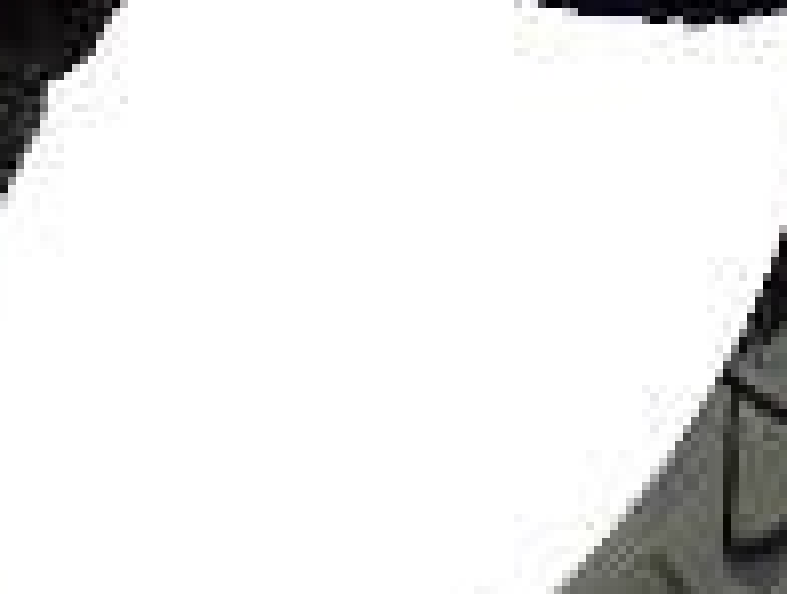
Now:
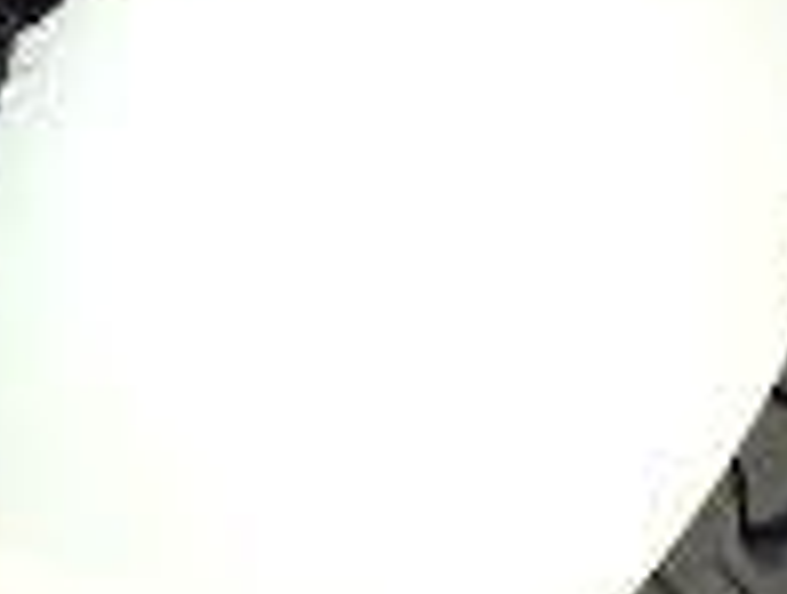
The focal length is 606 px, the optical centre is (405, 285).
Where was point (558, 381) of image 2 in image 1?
[428, 435]
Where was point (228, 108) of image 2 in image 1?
[143, 243]
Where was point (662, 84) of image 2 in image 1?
[529, 179]
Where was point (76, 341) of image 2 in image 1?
[46, 407]
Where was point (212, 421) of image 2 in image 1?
[142, 463]
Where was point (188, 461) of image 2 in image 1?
[126, 490]
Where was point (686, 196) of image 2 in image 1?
[558, 274]
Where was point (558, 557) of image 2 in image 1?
[443, 578]
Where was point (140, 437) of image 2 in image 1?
[92, 473]
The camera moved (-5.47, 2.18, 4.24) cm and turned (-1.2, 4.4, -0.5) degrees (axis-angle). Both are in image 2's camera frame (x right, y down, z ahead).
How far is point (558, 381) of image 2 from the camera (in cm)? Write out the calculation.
Same point in image 1: (428, 435)
Lens distortion: small
With the camera's turn undone = (428, 435) rotated by (1.2, -4.4, 0.5) degrees = (380, 422)
Parallax in x = 380 - 558 = -178 px
Pixels from centre = 380 - 405 = -25 px
Depth = (focal length * move right - pixels from centre * move ahead) / parallax = (606 * (-5.47) - (-25) * 4.24) / (-178) = (-3314.82 - (-106)) / (-178) = -3208.82 / (-178) = 18.0 cm
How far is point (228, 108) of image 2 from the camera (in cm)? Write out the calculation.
Same point in image 1: (143, 243)
Lens distortion: too large to triangulate
Estimated depth ~ 12.7 cm
